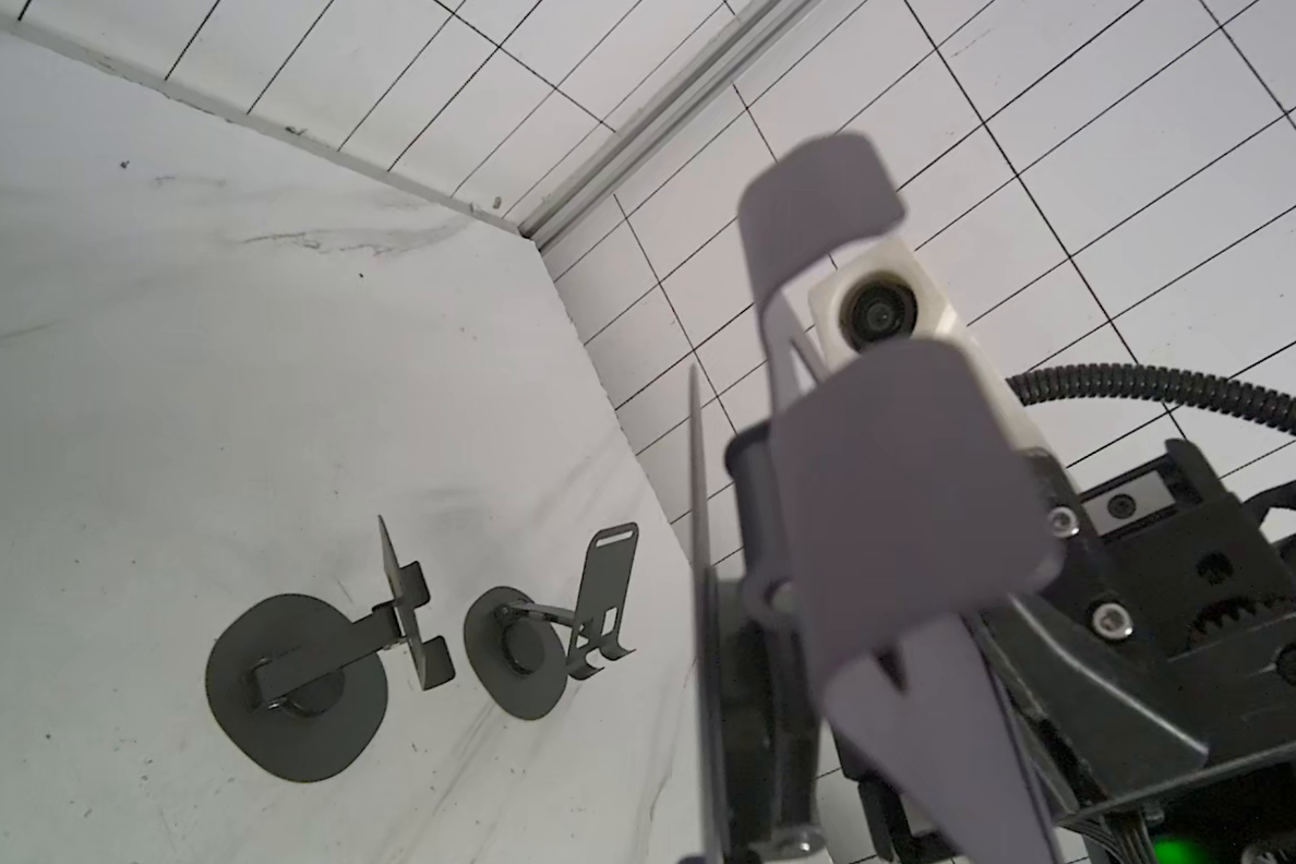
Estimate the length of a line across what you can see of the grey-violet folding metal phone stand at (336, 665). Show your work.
Real size ≈ 7.7 cm
Endpoints: (277, 596), (382, 719)
Size in the image = √((382 − 277)² + (719 − 596)²) = 162 px
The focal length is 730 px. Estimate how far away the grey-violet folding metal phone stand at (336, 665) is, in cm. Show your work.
Depth = focal length × real size ÷ size in the image = 730 × 7.7 ÷ 162 = 34.7 cm
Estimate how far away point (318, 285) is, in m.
0.494
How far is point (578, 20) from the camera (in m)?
0.628
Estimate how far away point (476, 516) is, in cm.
51.5
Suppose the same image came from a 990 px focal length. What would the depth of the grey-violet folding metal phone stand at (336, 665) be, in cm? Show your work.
Depth = focal length × real size ÷ size in the image = 990 × 7.7 ÷ 162 = 47.1 cm
